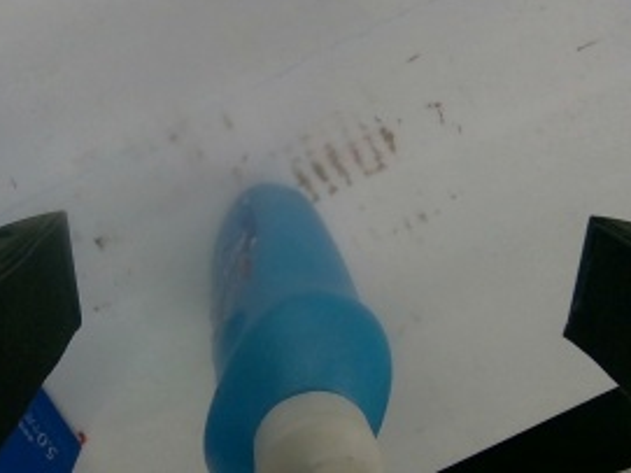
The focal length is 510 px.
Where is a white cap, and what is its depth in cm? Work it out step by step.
Position in the image: (315, 439)
Opposite edges: (257, 432), (371, 432)
Apparent size = 371 - 257 = 114 px
Physical size: about 2.9 cm
Depth = focal length * physical size / apparent size = 510 * 2.9 / 114 = 13.0 cm
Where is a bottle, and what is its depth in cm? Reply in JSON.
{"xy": [299, 339], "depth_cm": 14.5}
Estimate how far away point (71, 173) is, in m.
0.29
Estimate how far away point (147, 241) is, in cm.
30.0
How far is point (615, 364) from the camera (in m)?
0.08
